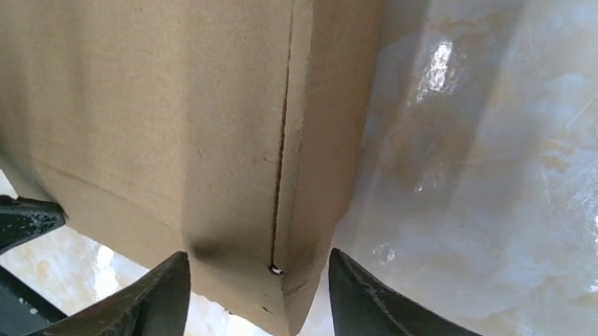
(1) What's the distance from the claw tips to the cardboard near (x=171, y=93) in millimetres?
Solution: 65 millimeters
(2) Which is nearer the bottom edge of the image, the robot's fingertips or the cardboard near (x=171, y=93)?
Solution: the robot's fingertips
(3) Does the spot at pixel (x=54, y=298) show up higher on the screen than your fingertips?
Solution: no
